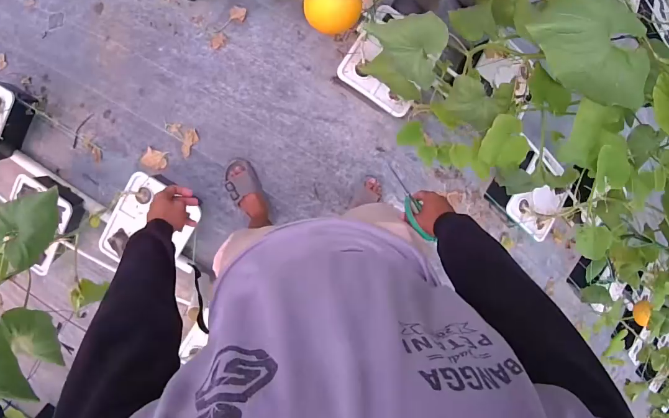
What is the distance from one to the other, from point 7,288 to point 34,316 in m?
1.18

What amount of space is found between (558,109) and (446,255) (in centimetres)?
34.1

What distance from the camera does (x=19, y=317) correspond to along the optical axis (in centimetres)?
47.6

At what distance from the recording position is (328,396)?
0.21m

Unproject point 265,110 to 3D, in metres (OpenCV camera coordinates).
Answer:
(-0.240, -0.357, 1.330)

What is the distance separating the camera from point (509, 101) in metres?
0.69

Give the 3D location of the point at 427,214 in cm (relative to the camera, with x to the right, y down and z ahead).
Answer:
(17.2, 0.8, 69.2)

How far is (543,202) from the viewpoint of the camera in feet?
4.58

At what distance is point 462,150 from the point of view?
1015mm

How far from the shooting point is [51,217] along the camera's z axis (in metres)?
0.57

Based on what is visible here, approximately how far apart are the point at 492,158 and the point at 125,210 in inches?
40.56

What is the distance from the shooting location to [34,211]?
539 millimetres

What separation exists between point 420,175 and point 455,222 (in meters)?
0.97

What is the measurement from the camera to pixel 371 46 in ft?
3.50

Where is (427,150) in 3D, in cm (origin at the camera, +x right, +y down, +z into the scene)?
(27.7, -17.2, 110.2)

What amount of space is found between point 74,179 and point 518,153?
1.45m

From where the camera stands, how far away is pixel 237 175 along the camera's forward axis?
130.0 cm
